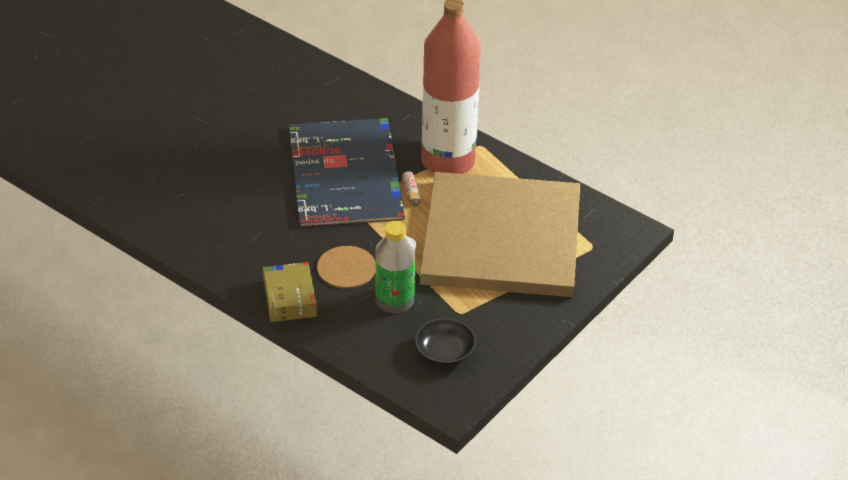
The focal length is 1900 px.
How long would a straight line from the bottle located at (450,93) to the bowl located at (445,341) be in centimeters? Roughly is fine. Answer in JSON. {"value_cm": 41}
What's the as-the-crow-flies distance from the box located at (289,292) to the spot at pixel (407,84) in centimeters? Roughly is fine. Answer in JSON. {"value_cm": 144}
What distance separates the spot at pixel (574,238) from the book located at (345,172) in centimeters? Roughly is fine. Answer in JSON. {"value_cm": 39}
